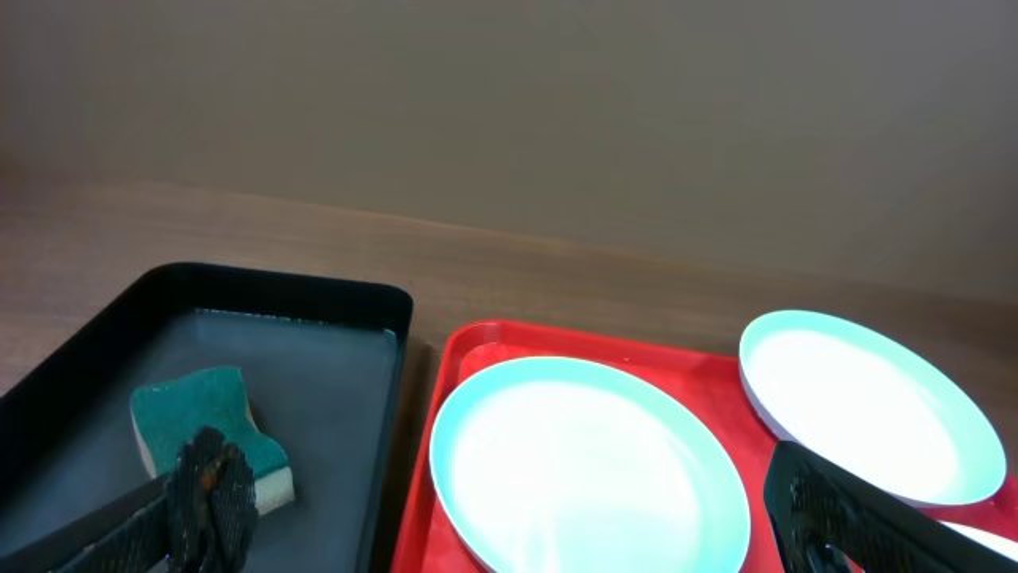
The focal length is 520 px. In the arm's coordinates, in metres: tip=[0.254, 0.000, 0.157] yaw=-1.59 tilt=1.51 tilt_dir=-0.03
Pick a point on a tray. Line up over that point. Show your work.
Tray: at (309, 331)
Going straight down, the gripper lands: below the picture
Error right in the picture ~ -0.123 m
Error up in the picture ~ 0.253 m
Picture right, in the arm's axes = (cos(yaw), sin(yaw)) = (cos(-1.59), sin(-1.59)) = (-0.019, -1.000)
Picture up, in the arm's axes = (-sin(yaw), cos(yaw)) = (1.000, -0.019)
Move = error right * picture right + error up * picture up = -0.123 * (-0.019, -1.000) + 0.253 * (1.000, -0.019) = (0.255, 0.118) m
Target = tip + move = (0.254, 0.000) + (0.255, 0.118) = (0.509, 0.118) m
Distance to move = sqrt(0.255**2 + 0.118**2) = 0.281 m
Lined up before moving (within 0.02 m)? 0.281 >= 0.02, so no
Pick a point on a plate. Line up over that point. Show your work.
Plate: at (589, 484)
Going straight down, the gripper lands: below the picture
Error right in the picture ~ 0.077 m
Error up in the picture ~ 0.142 m
Picture right, in the arm's axes = (cos(yaw), sin(yaw)) = (cos(-1.59), sin(-1.59)) = (-0.019, -1.000)
Picture up, in the arm's axes = (-sin(yaw), cos(yaw)) = (1.000, -0.019)
Move = error right * picture right + error up * picture up = 0.077 * (-0.019, -1.000) + 0.142 * (1.000, -0.019) = (0.141, -0.080) m
Target = tip + move = (0.254, 0.000) + (0.141, -0.080) = (0.395, -0.080) m
Distance to move = sqrt(0.141**2 + (-0.080)**2) = 0.162 m
Lined up before moving (within 0.02 m)? 0.162 >= 0.02, so no
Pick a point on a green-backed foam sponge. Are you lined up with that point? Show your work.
Green-backed foam sponge: at (188, 403)
Going straight down, the gripper lands: below the picture
Error right in the picture ~ -0.148 m
Error up in the picture ~ 0.139 m
Picture right, in the arm's axes = (cos(yaw), sin(yaw)) = (cos(-1.59), sin(-1.59)) = (-0.019, -1.000)
Picture up, in the arm's axes = (-sin(yaw), cos(yaw)) = (1.000, -0.019)
Move = error right * picture right + error up * picture up = -0.148 * (-0.019, -1.000) + 0.139 * (1.000, -0.019) = (0.142, 0.145) m
Target = tip + move = (0.254, 0.000) + (0.142, 0.145) = (0.396, 0.145) m
Distance to move = sqrt(0.142**2 + 0.145**2) = 0.203 m
Lined up (within 0.02 m)? 0.203 >= 0.02, so no
